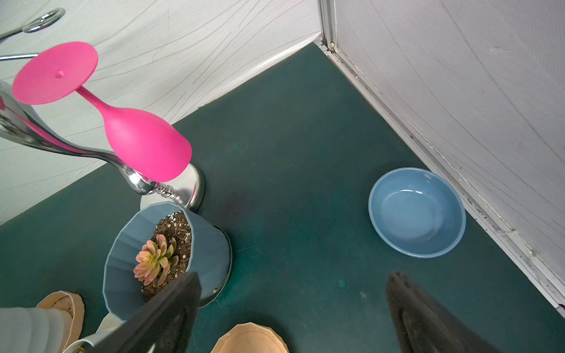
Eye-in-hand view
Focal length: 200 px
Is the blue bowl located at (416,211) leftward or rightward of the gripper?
Right.
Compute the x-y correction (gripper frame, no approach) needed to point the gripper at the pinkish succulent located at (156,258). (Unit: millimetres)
Left 187 millimetres; down 135 millimetres.
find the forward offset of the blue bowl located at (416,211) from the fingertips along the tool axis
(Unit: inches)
7.6 inches.
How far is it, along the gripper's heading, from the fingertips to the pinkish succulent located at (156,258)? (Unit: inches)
5.4 inches.
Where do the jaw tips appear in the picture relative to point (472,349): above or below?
Above.
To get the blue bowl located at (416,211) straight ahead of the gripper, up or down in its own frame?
Down.
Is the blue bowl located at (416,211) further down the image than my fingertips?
No.
